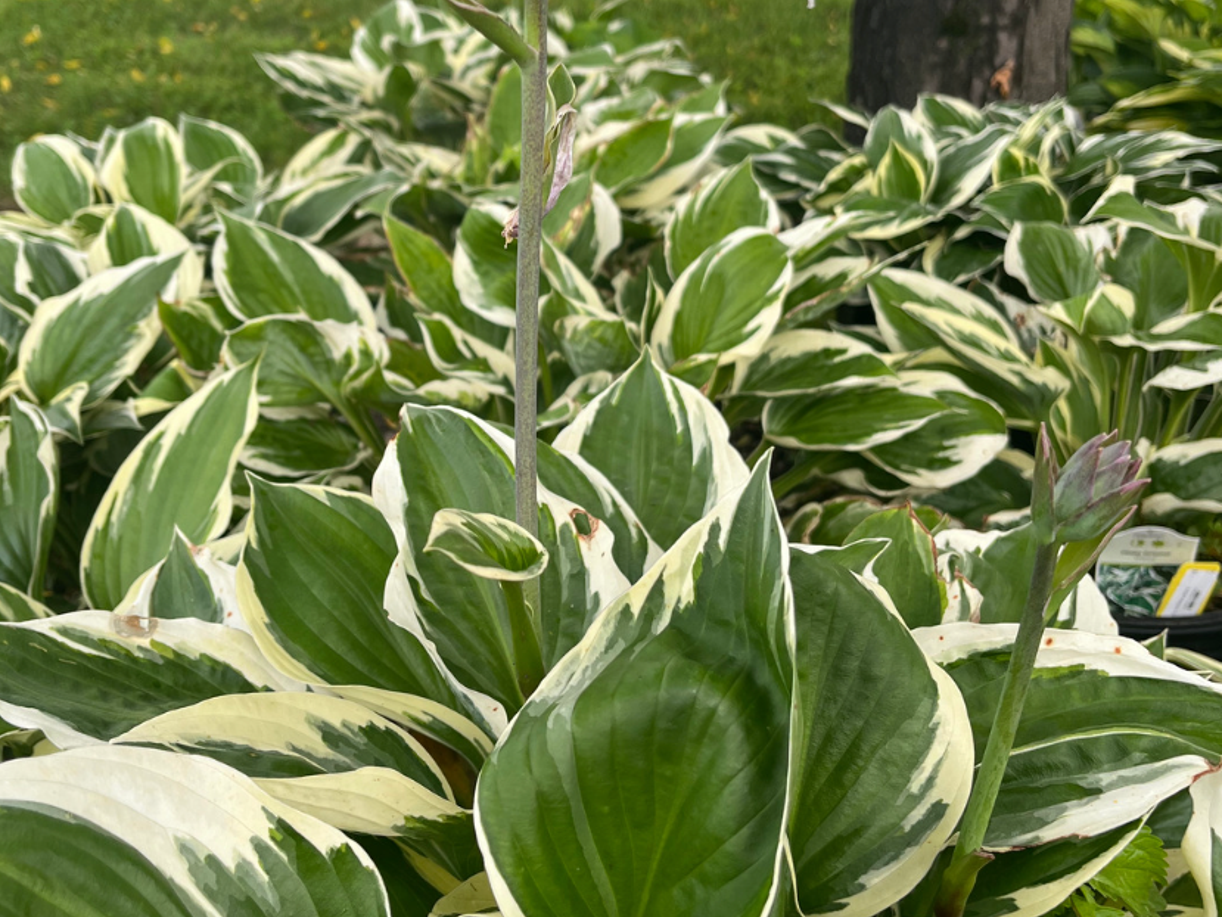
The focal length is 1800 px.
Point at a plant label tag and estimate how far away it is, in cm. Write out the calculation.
Pixel: (1143, 568)
Endpoints: (1106, 597), (1187, 534)
Apparent size = √((1187 − 1106)² + (597 − 534)²) = 103 px
Physical size ≈ 5.8 cm
Depth = focal length × physical size / apparent size = 1800 × 5.8 / 103 = 101.4 cm
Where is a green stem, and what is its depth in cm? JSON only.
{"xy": [531, 238], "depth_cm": 51.7}
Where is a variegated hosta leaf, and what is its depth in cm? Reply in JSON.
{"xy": [99, 671], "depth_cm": 63.0}
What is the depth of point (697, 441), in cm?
73.7
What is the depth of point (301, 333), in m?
0.976
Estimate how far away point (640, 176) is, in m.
1.270
